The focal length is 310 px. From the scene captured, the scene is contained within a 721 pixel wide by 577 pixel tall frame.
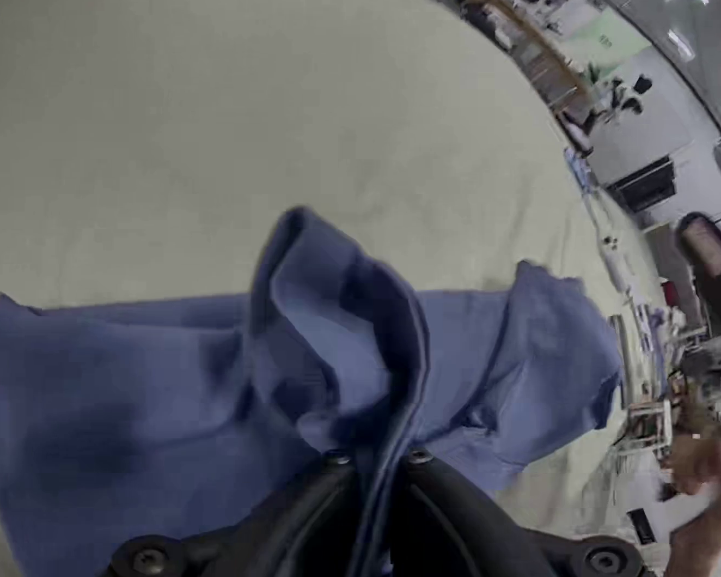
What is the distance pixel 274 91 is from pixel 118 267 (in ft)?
0.526

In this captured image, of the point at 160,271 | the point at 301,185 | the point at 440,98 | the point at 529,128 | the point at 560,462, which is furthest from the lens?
the point at 529,128

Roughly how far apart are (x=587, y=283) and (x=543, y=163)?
0.747ft

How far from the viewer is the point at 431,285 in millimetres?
202

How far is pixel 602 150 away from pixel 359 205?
16.113 feet

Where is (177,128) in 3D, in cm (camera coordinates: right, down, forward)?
(-10.4, -9.1, 14.2)

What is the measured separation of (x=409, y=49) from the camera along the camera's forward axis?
14.00 inches

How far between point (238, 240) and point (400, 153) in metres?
0.157

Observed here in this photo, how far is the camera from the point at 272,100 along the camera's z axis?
18.6cm

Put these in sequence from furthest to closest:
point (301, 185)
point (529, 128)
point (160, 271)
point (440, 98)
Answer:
point (529, 128) > point (440, 98) > point (301, 185) > point (160, 271)

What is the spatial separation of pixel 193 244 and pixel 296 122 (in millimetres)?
115

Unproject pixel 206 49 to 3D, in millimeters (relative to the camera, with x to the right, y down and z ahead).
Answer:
(-119, -183, 173)

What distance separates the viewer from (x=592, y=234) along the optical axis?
0.499m

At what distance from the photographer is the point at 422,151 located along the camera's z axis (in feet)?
0.834

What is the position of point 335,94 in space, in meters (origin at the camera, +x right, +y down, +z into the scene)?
(-0.022, -0.159, 0.224)

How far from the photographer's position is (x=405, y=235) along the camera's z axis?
0.205 metres

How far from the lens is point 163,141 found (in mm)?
136

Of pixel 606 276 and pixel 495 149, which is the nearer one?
pixel 495 149

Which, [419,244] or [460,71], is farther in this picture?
[460,71]

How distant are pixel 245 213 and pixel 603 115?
14.175 ft

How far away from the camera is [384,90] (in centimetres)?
26.5

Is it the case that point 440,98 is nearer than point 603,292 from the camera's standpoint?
Yes

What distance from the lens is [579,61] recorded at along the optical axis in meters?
2.940
